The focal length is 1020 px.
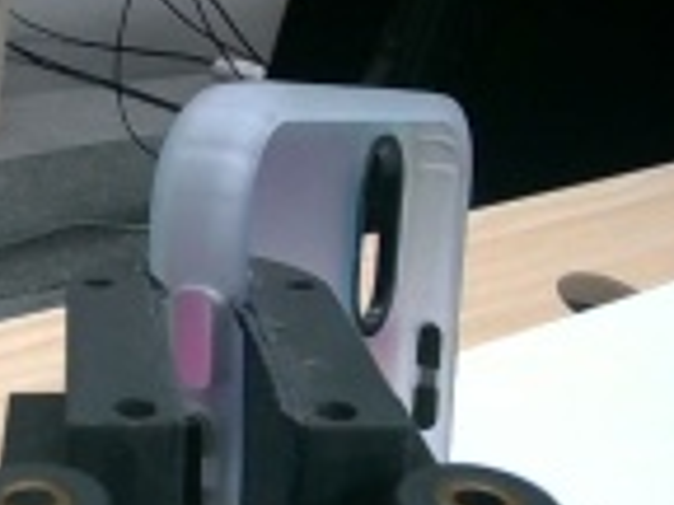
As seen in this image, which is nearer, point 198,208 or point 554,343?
point 198,208

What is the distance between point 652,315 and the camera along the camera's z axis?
48.4 cm

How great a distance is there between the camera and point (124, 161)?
1800 millimetres

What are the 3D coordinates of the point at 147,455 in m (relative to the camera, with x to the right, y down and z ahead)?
(-0.015, 0.016, 0.079)

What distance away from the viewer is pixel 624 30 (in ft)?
4.428

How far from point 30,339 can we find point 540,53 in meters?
1.152

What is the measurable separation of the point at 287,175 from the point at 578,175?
4.407 feet

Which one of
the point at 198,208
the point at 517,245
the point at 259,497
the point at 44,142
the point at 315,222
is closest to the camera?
the point at 259,497

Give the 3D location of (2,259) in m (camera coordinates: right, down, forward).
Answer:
(-0.502, 0.010, 1.474)

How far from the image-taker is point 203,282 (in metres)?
0.112

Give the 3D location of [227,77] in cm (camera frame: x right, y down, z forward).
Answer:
(-22.6, -35.4, 206.4)

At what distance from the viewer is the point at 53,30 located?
6.810 ft

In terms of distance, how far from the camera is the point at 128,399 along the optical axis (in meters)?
0.083

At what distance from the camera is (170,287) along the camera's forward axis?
11.4cm

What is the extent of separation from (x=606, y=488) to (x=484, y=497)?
31.2 cm

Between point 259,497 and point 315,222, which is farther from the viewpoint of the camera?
point 315,222

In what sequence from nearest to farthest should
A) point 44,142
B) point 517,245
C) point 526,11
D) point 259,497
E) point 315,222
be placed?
point 259,497 < point 315,222 < point 517,245 < point 526,11 < point 44,142

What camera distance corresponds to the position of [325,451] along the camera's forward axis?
80 mm

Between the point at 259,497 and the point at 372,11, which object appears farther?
the point at 372,11

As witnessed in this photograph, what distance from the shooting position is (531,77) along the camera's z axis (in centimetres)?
145.3

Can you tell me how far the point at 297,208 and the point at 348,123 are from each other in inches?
0.52

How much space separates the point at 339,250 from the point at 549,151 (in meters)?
1.345

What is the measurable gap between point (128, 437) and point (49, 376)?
1.011ft
